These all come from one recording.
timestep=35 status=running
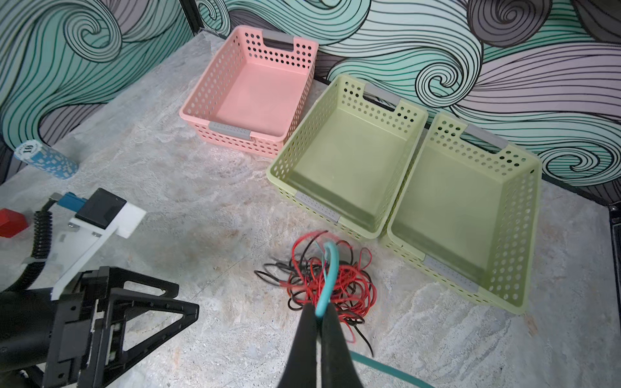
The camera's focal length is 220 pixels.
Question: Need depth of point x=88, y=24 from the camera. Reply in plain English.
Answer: I'd estimate 0.479 m.

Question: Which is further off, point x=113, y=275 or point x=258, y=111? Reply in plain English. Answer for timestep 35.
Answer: Point x=258, y=111 is more distant.

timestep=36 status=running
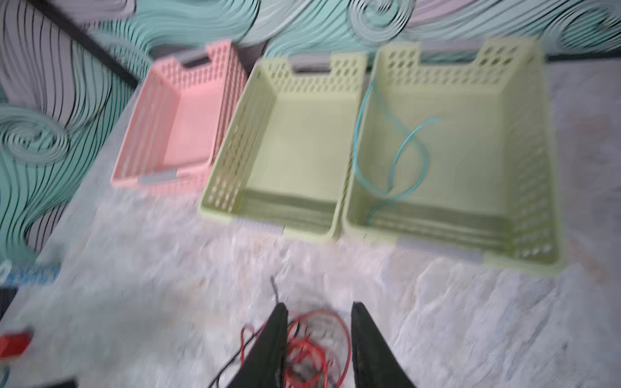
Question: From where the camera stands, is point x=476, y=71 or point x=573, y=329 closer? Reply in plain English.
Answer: Going with point x=573, y=329.

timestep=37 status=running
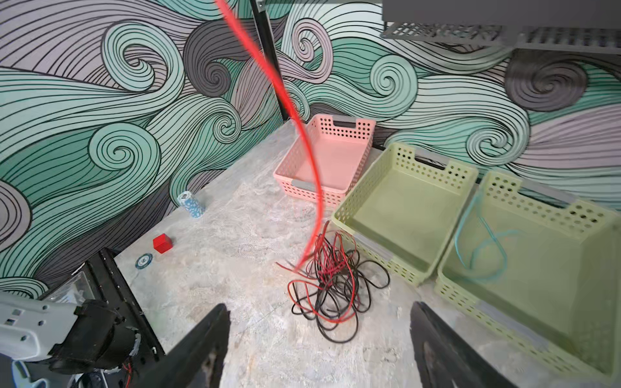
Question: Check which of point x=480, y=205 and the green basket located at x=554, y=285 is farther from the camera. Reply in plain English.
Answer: point x=480, y=205

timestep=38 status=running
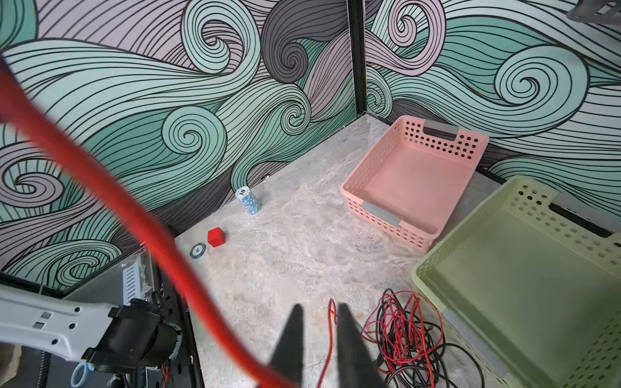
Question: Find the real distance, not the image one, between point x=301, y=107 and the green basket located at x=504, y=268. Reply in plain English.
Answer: The distance is about 0.618 m.

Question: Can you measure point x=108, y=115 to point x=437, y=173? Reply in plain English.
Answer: ~0.738 m

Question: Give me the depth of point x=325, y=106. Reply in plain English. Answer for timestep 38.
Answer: Point x=325, y=106 sits about 0.741 m away.

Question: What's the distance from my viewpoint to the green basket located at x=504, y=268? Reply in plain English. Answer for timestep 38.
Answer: Depth: 0.390 m.

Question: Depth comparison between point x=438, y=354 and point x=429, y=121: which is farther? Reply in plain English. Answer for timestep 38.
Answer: I think point x=429, y=121.

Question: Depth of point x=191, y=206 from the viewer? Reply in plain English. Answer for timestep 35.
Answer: About 0.422 m.

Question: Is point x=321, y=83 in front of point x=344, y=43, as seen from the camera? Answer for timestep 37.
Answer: no

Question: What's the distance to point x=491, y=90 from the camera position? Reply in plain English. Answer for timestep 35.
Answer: About 0.460 m from the camera.

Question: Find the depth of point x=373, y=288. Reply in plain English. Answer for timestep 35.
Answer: Somewhere near 0.373 m.

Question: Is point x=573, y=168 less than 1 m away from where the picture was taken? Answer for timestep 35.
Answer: yes

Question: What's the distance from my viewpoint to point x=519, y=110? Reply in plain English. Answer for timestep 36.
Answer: Close to 0.296 m.

